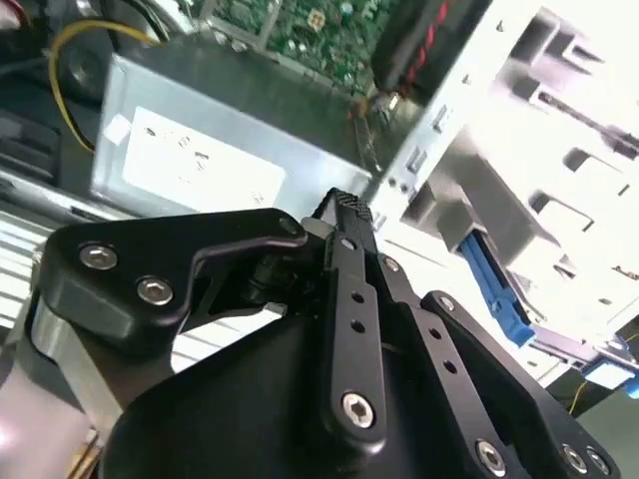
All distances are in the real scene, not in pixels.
direct distance pixel (235, 97)–pixel (176, 202)	0.065 m
pixel (434, 382) depth from viewpoint	0.078 m
camera depth of pixel (235, 97)	0.205 m
how much farther pixel (108, 63) is than pixel (357, 386)	0.254 m
distance pixel (434, 382) to pixel (116, 91)	0.191 m
viewer distance to pixel (176, 202)	0.219 m
